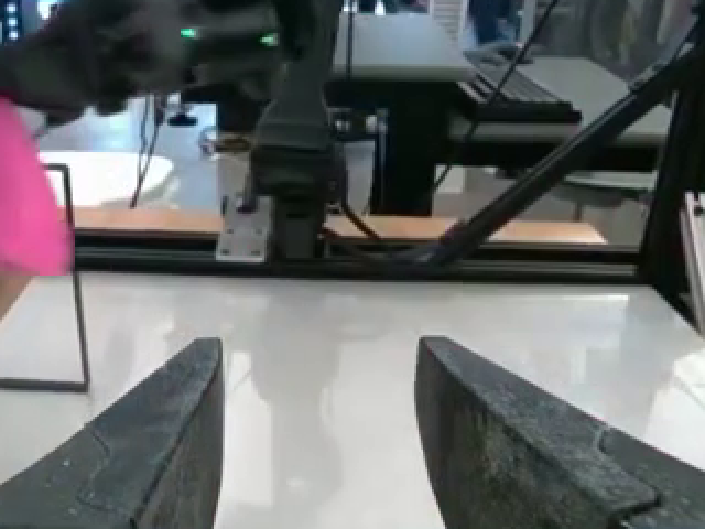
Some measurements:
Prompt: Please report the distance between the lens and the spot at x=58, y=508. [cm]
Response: Somewhere near 5.6cm.

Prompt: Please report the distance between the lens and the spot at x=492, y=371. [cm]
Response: Somewhere near 9.5cm.

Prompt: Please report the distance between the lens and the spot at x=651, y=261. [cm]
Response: Somewhere near 75.4cm.

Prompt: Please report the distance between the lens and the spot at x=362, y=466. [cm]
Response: Somewhere near 48.3cm.

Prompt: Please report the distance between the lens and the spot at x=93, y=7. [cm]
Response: Somewhere near 36.3cm.

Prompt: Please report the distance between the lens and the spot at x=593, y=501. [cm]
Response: Somewhere near 6.4cm.

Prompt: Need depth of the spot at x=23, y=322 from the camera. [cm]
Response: Close to 60.3cm.

